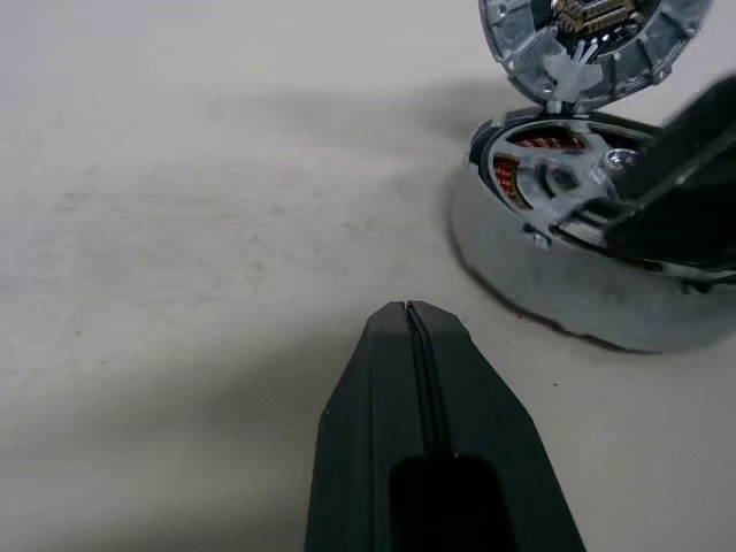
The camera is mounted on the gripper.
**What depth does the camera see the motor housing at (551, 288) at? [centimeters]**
11.8 centimeters.

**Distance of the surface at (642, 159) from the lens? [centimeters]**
10.3 centimeters.

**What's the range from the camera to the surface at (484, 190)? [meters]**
0.133 meters.

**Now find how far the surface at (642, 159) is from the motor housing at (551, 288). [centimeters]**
3.7 centimeters.

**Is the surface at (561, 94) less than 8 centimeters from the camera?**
No.

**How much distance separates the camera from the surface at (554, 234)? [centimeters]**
12.0 centimeters.

